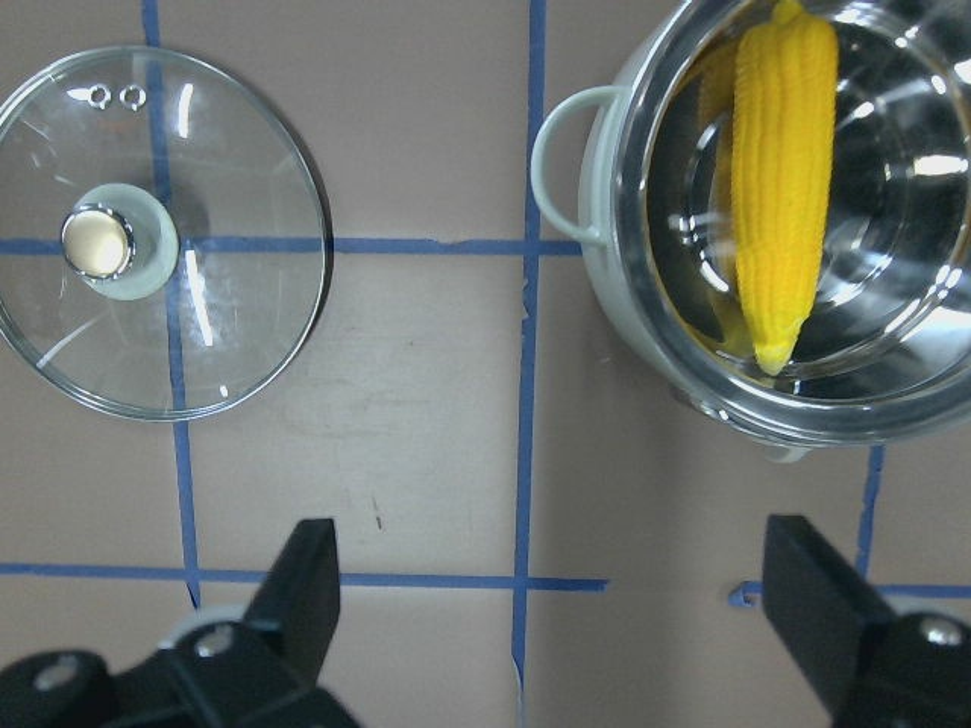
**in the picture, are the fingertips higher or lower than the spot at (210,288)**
lower

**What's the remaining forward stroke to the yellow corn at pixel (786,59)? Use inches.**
8.9 in

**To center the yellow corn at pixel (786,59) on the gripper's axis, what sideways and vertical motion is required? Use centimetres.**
12.5 cm to the right and 14.4 cm up

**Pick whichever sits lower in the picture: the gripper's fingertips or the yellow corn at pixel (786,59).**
the gripper's fingertips

